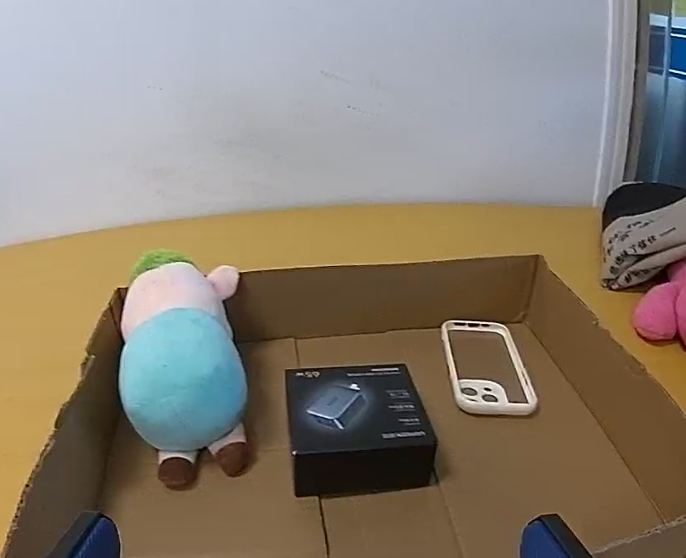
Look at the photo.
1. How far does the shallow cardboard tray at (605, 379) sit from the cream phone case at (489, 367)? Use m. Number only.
0.113
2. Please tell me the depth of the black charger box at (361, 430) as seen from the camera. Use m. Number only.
0.348
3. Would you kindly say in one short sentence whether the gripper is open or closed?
The gripper is open.
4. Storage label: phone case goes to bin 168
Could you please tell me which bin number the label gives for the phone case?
The label gives bin 168.
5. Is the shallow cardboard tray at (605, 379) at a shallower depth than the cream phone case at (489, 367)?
yes
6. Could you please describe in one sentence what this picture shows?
A shallow brown box on a yellowish table holds a soft toy, a black product box and a pale phone case, with a pink item and some printed fabric off to the right.
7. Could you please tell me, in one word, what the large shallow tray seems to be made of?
Cardboard
